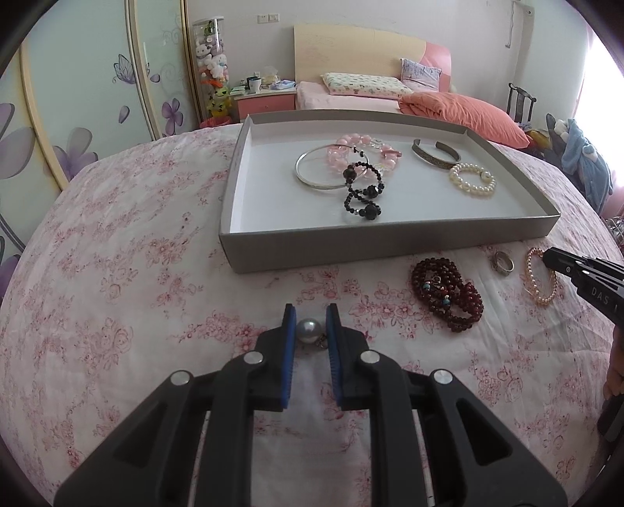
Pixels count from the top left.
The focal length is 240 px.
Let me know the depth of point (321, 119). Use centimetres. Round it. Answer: Approximately 26 cm.
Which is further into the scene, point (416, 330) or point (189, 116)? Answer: Point (189, 116).
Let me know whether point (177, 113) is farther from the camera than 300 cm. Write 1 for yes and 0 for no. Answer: 0
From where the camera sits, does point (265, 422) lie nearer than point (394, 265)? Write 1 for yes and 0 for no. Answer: 1
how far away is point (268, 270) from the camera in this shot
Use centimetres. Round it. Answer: Approximately 15 cm.
